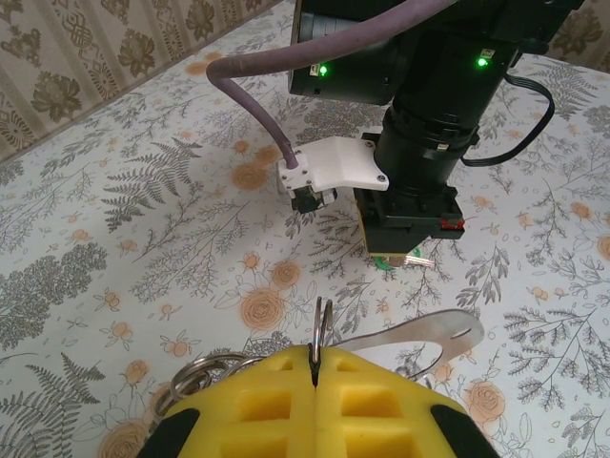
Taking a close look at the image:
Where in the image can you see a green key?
(383, 261)

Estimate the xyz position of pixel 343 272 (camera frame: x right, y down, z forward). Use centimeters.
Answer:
(3.4, 4.2, 36.3)

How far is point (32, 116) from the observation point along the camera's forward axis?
19.85 inches

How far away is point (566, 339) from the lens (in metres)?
0.319

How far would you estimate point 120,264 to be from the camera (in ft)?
1.227

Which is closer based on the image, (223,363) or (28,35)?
(223,363)

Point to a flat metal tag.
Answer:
[434,336]

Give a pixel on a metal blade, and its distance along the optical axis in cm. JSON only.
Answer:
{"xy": [426, 260], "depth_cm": 36.7}

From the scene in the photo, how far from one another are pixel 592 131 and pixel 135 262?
58.3cm

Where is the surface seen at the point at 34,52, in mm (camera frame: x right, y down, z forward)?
(-353, -227, 474)

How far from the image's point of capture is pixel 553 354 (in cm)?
31.1

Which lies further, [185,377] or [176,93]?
[176,93]

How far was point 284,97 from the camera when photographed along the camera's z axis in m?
0.541

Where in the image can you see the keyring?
[322,323]

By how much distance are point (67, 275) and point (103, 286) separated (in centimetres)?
4.3

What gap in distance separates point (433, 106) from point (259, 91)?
0.390m

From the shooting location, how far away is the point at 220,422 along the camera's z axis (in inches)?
2.37

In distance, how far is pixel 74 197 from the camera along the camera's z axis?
0.430 m

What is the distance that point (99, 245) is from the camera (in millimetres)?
389

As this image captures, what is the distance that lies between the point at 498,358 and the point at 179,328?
0.911 feet

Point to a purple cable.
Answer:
[251, 110]

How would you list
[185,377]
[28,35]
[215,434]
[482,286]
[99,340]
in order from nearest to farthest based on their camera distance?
1. [215,434]
2. [185,377]
3. [99,340]
4. [482,286]
5. [28,35]
